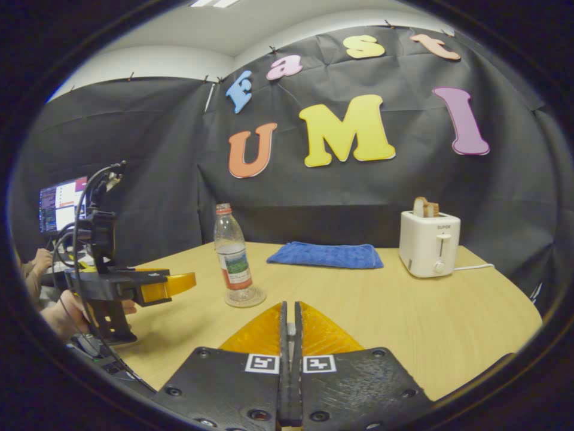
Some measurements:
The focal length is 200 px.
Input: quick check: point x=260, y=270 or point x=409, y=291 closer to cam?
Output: It's point x=409, y=291.
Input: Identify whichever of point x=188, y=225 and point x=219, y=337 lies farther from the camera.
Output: My answer is point x=188, y=225.
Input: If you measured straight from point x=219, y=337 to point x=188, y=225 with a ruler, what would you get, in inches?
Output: I'd say 40.3 in.
